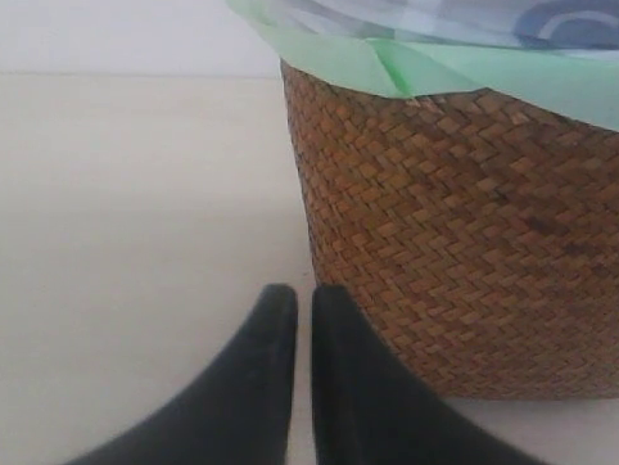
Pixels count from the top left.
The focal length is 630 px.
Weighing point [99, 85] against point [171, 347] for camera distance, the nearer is point [171, 347].
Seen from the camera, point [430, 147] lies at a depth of 22.8 cm.
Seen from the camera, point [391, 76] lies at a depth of 21.0 cm.
